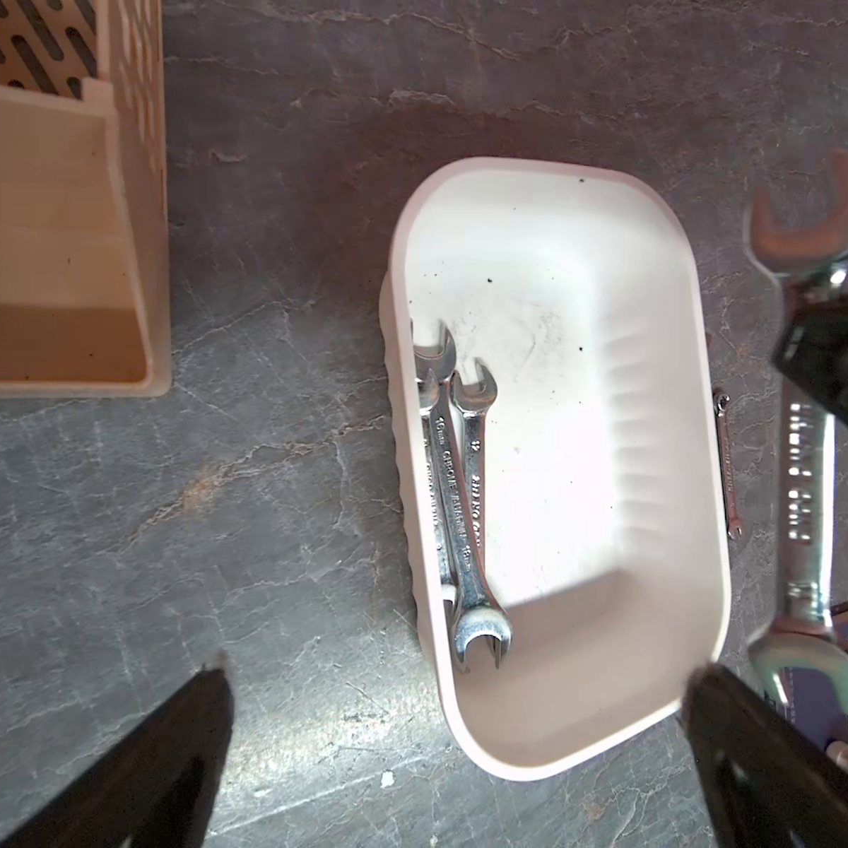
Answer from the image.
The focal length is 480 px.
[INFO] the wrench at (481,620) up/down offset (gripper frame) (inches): down 4
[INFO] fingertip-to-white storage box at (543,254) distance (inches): 9
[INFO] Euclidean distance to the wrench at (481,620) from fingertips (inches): 6
